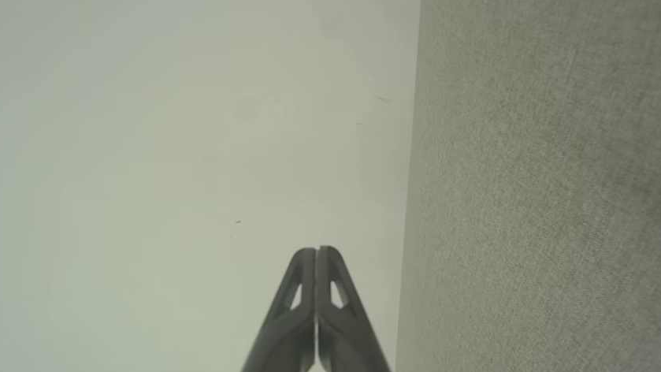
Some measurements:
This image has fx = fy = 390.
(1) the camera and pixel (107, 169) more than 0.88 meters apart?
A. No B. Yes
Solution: A
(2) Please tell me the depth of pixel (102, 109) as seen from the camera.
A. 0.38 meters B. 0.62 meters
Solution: A
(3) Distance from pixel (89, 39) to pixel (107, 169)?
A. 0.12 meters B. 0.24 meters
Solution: A
